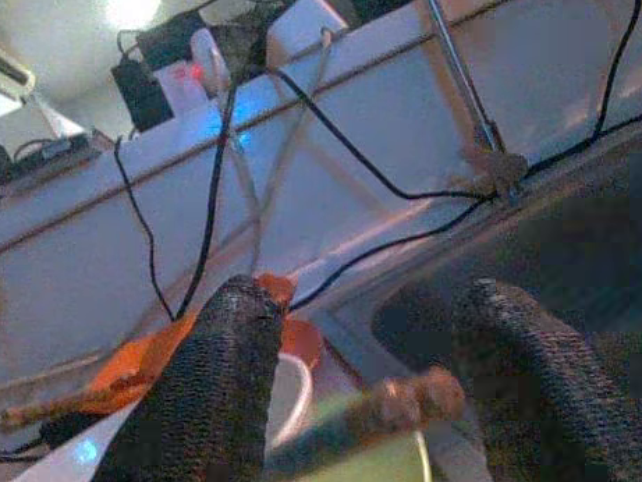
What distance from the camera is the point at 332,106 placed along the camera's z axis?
596 millimetres

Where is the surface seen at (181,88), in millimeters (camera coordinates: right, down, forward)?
(-152, -165, 624)

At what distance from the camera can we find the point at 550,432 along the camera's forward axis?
0.067 m

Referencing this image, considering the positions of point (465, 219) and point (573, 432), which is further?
point (465, 219)

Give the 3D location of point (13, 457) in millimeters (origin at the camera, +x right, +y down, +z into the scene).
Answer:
(-298, 210, 539)

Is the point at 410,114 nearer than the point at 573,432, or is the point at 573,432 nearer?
the point at 573,432

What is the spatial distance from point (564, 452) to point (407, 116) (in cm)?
57.4

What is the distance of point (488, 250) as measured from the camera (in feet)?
1.808

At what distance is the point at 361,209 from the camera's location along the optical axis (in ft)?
2.033

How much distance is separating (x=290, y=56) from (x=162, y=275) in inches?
9.96

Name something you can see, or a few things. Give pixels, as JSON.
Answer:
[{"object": "utensil handle", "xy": [359, 414]}]

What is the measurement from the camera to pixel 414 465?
0.221 metres

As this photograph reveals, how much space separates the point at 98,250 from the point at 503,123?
0.460m

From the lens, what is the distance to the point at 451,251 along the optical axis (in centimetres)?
55.3

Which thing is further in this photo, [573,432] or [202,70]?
[202,70]

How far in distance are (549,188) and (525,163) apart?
0.150ft

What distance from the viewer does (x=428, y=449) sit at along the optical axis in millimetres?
241

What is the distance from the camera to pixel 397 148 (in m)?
0.614
